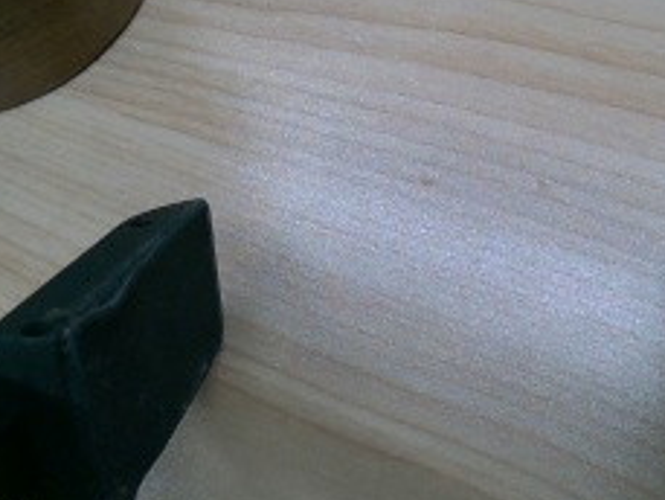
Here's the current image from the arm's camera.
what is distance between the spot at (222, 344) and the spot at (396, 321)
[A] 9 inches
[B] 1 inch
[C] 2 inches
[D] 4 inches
B
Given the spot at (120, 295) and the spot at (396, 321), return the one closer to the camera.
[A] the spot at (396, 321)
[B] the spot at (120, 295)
B
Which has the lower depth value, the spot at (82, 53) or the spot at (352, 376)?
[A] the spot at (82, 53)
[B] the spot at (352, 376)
B
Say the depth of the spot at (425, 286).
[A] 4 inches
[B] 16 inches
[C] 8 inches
A
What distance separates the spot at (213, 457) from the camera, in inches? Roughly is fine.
4 inches
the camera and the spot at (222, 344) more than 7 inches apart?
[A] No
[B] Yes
A
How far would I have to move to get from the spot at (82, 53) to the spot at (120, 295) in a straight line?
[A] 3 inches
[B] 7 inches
A
